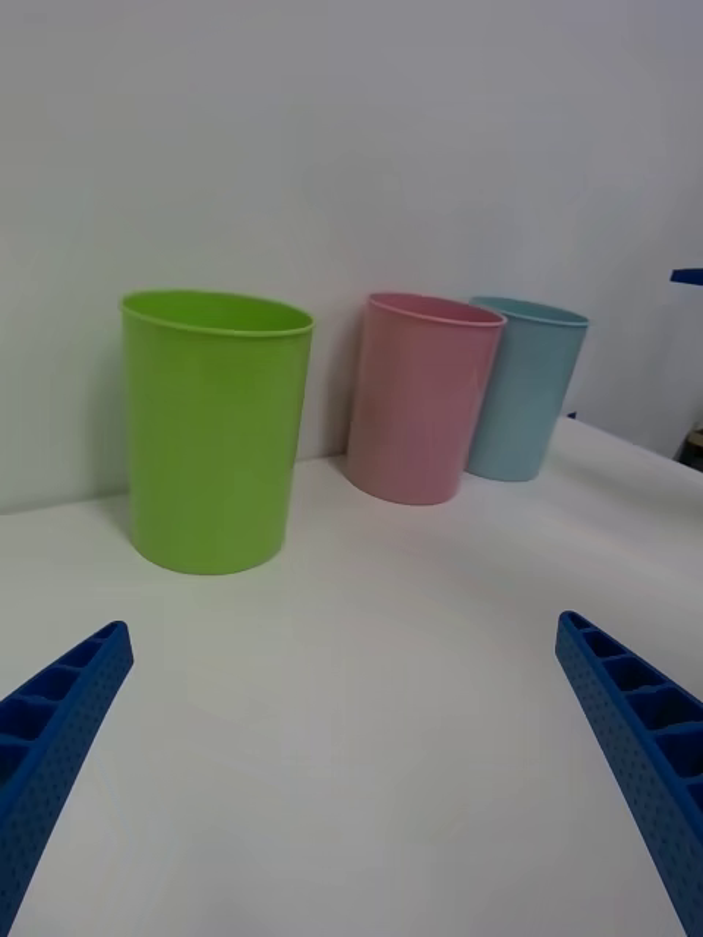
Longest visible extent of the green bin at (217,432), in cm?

26 cm

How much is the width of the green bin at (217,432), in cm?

14 cm

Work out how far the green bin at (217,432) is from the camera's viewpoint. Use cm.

44 cm

